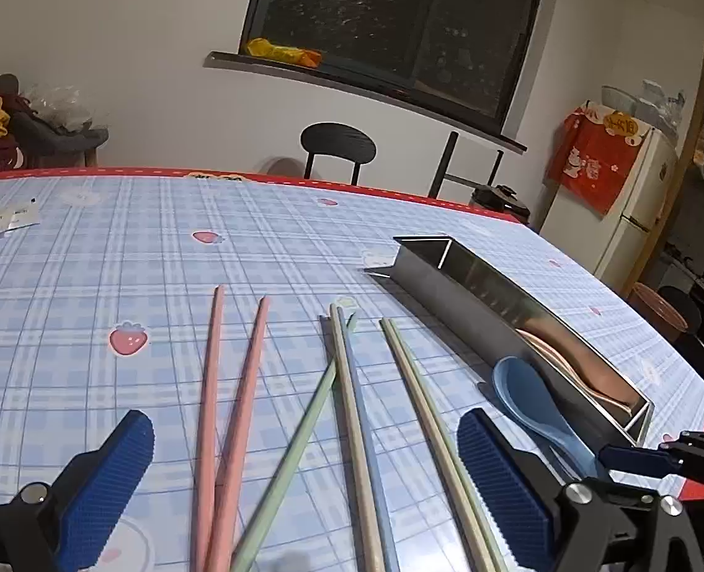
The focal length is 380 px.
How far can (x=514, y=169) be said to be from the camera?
72.99 inches

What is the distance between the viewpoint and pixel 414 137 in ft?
4.874

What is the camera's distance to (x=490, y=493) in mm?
86

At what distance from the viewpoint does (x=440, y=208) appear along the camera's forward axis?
0.702m

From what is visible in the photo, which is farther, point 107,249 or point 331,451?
point 107,249

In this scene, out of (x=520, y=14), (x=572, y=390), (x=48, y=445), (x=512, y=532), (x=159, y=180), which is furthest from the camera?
(x=520, y=14)

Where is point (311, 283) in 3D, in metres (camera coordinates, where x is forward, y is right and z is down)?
(0.322, -0.034, -0.002)

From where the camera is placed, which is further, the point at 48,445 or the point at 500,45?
the point at 500,45

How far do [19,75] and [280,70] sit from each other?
84.9cm

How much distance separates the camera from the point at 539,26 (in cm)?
148.8

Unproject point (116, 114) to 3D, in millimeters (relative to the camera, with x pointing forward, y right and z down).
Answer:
(922, -696, -543)

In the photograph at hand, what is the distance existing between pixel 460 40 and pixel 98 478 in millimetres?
1908

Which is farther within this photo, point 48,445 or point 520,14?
point 520,14

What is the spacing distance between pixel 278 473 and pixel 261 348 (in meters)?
0.092

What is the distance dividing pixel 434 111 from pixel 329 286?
1.388 metres

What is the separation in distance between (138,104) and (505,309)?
1.143m

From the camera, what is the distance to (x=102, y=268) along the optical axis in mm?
250

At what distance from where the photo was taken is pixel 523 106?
1678mm

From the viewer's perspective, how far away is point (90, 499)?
0.058m

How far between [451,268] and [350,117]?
108.2cm

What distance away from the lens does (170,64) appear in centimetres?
92.8

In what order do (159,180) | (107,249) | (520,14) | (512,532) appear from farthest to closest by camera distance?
(520,14) → (159,180) → (107,249) → (512,532)

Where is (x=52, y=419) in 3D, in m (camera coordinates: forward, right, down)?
(0.136, -0.145, 0.064)
